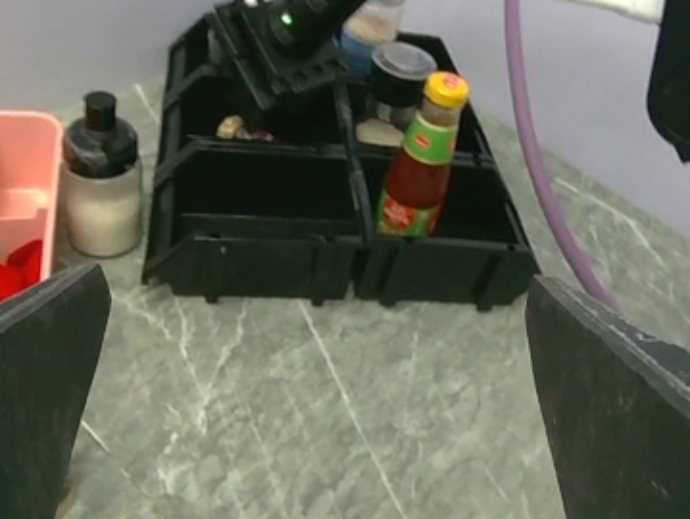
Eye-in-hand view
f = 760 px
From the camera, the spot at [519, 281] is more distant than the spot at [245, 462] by 0.119 m.
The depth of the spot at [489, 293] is 0.660 m.
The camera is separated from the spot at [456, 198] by 0.723 m.
